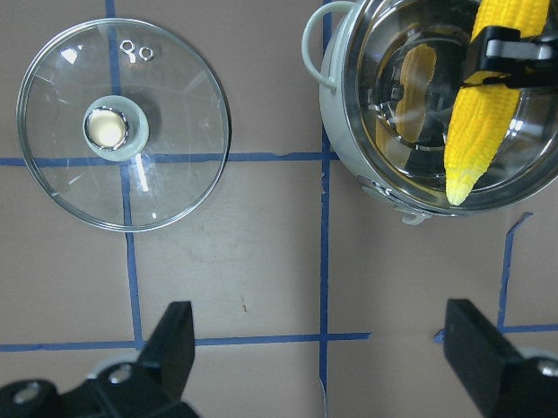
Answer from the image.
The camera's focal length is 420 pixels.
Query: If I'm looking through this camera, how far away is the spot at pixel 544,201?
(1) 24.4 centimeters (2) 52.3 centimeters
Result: 2
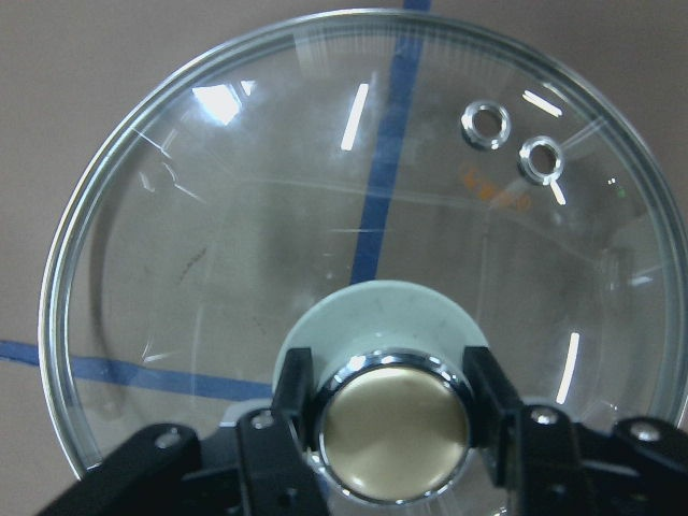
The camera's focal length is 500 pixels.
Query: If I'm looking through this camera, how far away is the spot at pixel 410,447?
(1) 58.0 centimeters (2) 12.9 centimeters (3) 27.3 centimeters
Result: 2
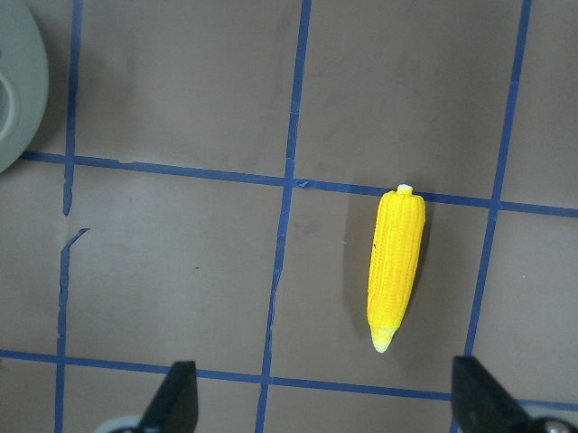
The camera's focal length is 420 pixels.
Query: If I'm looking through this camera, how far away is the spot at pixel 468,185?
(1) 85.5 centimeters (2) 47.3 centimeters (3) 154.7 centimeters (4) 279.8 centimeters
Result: 2
